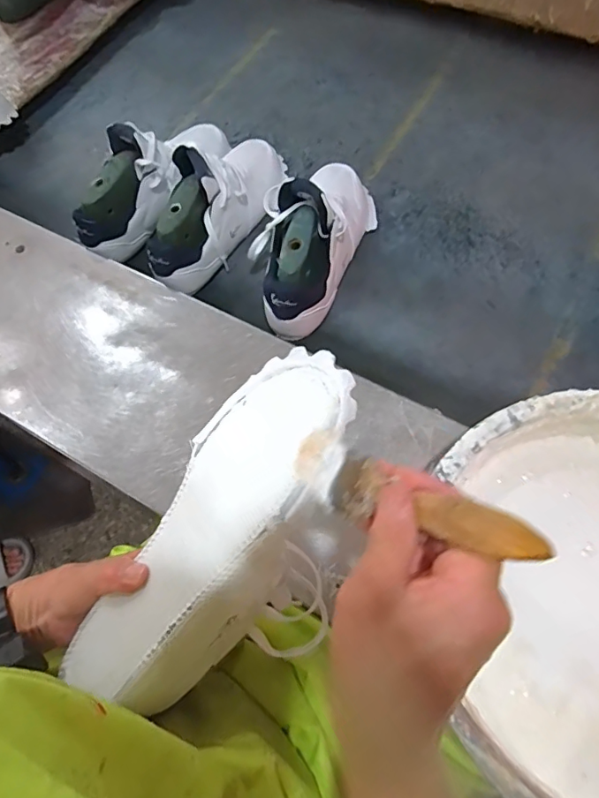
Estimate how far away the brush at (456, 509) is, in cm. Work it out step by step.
Edge pixels: (336, 477), (551, 559)
Physical size parallel to the image plane ≈ 10.9 cm
Size in the image = √((551 - 336)² + (559 - 477)²) = 230 px
Focal length ≈ 500 px
Depth = focal length × physical size / size in the image = 500 × 10.9 / 230 = 23.7 cm
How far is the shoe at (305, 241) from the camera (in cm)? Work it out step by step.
Edge pixels: (355, 171), (268, 325)
Physical size parallel to the image plane ≈ 22.4 cm
Size in the image = √((355 - 268)² + (325 - 171)²) = 177 px
Depth = focal length × physical size / size in the image = 500 × 22.4 / 177 = 63.3 cm
